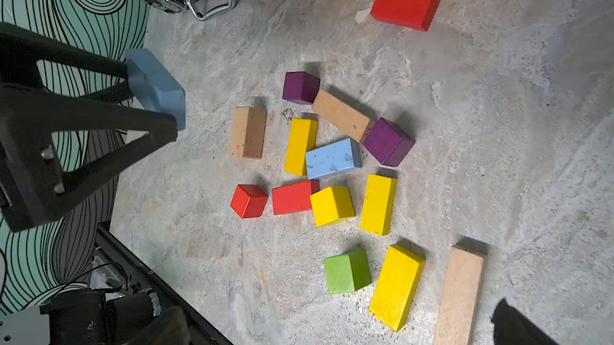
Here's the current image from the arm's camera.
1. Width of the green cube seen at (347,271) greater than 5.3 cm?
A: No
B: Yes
A
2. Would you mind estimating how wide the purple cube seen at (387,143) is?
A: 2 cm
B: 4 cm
B
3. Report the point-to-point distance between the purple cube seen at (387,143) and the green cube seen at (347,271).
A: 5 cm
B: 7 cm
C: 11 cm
C
